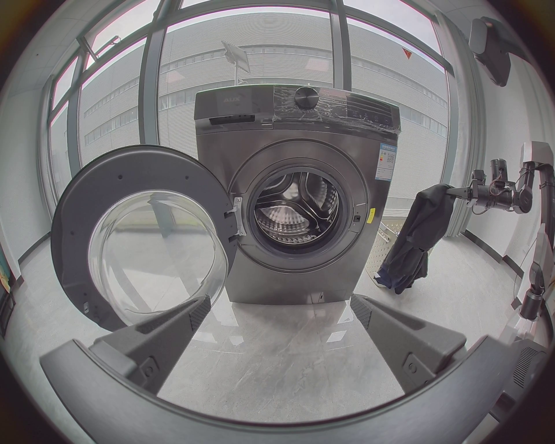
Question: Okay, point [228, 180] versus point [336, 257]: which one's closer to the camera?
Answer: point [228, 180]

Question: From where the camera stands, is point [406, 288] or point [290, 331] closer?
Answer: point [290, 331]

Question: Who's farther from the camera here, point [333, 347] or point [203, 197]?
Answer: point [333, 347]

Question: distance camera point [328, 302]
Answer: 0.668 metres

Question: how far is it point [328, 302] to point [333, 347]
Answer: 0.222 metres

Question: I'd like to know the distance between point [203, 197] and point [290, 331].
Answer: 0.623 metres

